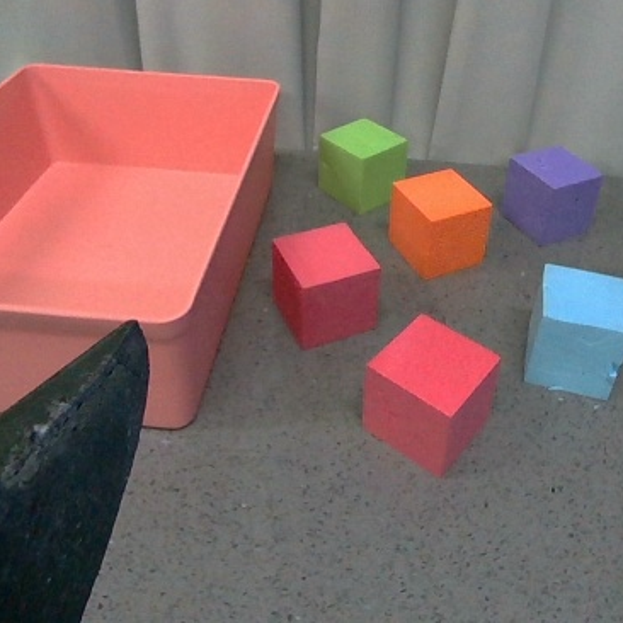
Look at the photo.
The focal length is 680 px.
Query: How about the block located at (429,383), does it exceed 4 cm across?
Result: Yes.
Query: From this photo, how wide is the purple cube? Answer in cm. Leave out the unit.
Result: 8.0
Query: How far is the block located at (429,383) from me, looking through this camera? Answer in cm. Leave out the unit.
Result: 39.2
Query: Please report the distance between the lens and the purple cube. Answer in cm. Leave out the unit.
Result: 58.1
